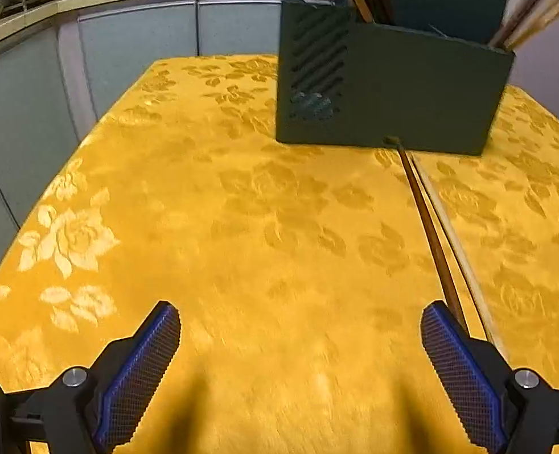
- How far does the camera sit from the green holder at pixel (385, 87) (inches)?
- 10.4 in
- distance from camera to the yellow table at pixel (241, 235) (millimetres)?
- 222 mm
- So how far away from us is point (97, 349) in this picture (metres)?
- 0.158 m
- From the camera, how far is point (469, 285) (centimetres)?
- 19.1 cm
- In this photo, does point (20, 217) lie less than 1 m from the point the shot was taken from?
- yes
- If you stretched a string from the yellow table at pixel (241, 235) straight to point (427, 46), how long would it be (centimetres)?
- 20.4 cm
